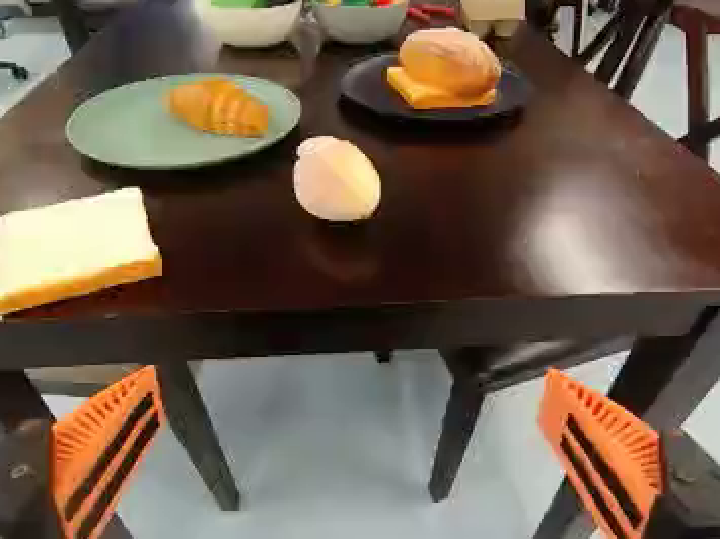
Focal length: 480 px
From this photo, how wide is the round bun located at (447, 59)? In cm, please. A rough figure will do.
The estimated width of the round bun located at (447, 59) is 7cm.
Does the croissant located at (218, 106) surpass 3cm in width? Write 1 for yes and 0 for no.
1
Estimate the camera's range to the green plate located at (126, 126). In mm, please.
The green plate located at (126, 126) has a depth from the camera of 546mm.
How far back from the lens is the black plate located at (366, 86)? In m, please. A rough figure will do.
The camera sees the black plate located at (366, 86) at a depth of 0.63m.
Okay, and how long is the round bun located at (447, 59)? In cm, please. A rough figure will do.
The object referred to as the round bun located at (447, 59) is roughly 12cm long.
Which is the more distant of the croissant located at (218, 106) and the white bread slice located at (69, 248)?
Of the croissant located at (218, 106) and the white bread slice located at (69, 248), the more distant from the viewpoint is the croissant.
